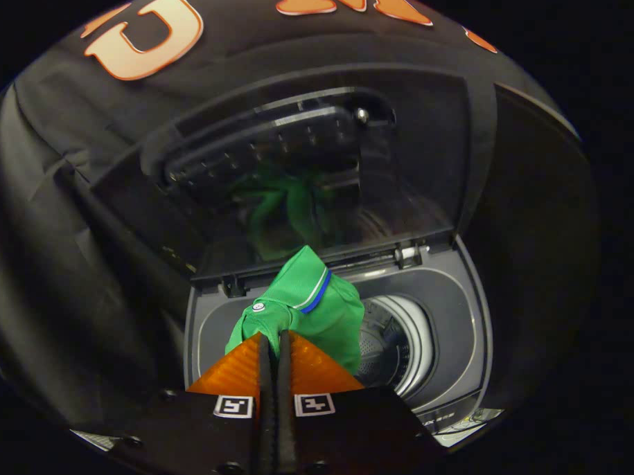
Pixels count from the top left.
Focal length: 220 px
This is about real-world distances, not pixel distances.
The straight-line distance between pixel (233, 300) and pixel (152, 269) is 0.547 m.
The straight-line distance between pixel (122, 149) and pixel (180, 298) is 0.654 m.
The straight-line distance between pixel (203, 307) and pixel (104, 275) is 0.440 m.
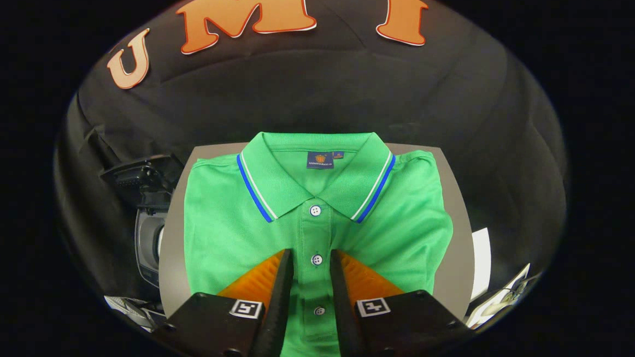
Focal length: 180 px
The straight-line distance between pixel (215, 269) and pixel (335, 73) is 0.589 m.
The straight-line distance between pixel (237, 63) and pixel (458, 214) is 0.626 m.
The straight-line distance between pixel (446, 116) and pixel (231, 63) is 0.850 m.
